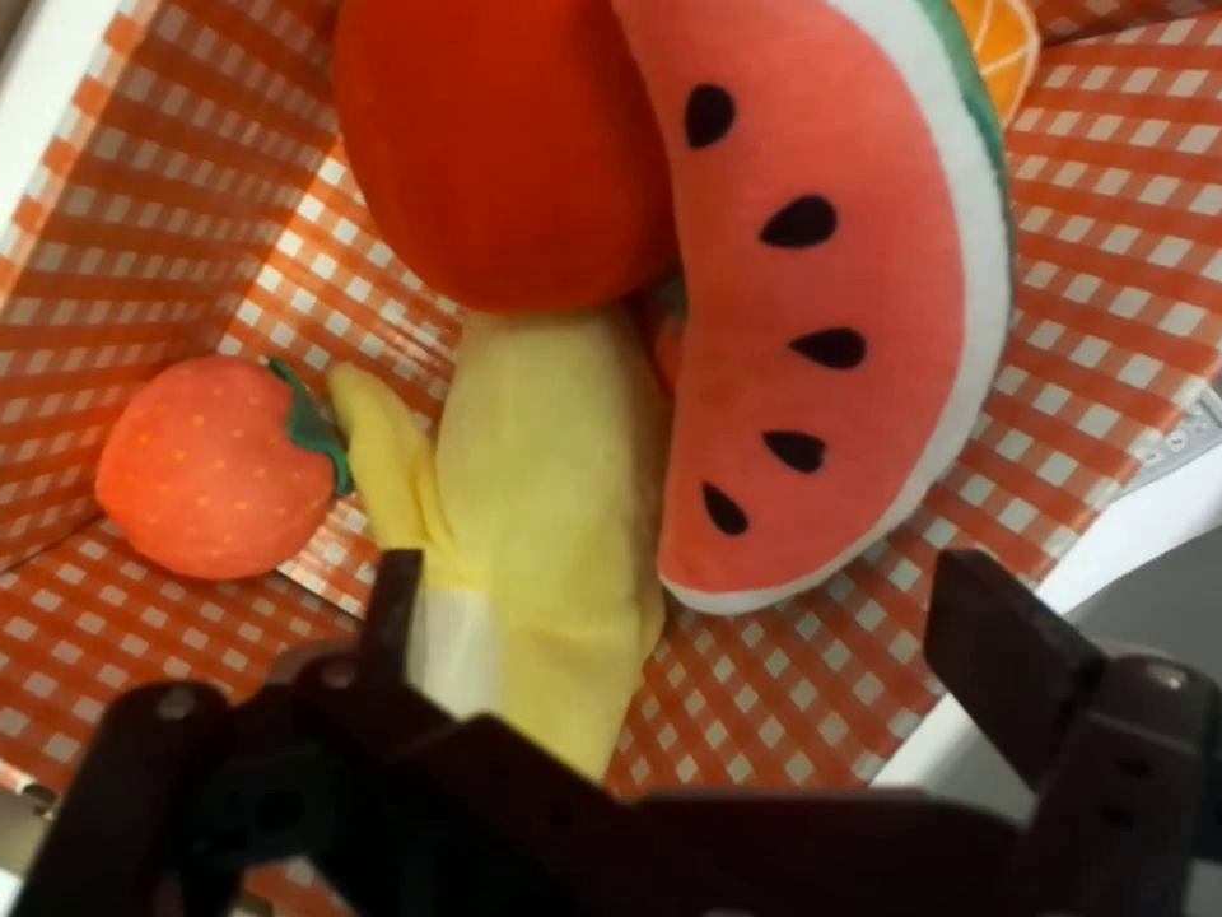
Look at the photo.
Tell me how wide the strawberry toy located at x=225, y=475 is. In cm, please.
5.3 cm.

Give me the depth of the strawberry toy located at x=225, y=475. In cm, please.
20.8 cm.

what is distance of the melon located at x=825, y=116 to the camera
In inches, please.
5.3 in.

